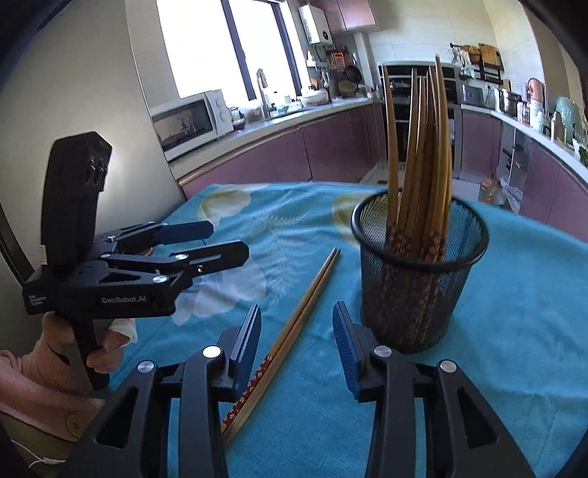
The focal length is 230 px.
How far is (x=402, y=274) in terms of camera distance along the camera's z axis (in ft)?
0.34

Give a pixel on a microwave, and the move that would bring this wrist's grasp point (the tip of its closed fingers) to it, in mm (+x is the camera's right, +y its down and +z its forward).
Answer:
[191, 118], offset (-439, -609, 617)

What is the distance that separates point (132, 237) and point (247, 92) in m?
1.81

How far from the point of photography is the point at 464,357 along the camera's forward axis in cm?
12.4

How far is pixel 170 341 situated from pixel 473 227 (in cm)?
28.3

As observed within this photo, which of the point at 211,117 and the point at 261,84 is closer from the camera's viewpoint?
the point at 211,117

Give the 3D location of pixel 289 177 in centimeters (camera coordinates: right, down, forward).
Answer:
(-3.4, -37.3, 105.0)

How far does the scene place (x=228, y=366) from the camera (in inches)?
2.70

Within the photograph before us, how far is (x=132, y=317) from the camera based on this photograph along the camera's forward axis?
3.62 inches

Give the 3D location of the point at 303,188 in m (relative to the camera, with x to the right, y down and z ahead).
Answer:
(0.012, -0.111, 0.369)

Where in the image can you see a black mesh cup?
(419, 294)

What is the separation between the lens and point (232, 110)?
1257mm

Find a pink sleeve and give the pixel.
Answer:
[48, 371]

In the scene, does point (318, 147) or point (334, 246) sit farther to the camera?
point (318, 147)

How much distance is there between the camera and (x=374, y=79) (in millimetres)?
1908

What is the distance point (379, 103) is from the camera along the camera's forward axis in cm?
176.4

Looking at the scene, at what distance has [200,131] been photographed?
800 mm

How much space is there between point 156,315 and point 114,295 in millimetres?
25

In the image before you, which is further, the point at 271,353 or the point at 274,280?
the point at 274,280

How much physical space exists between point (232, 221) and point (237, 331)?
29.7 cm
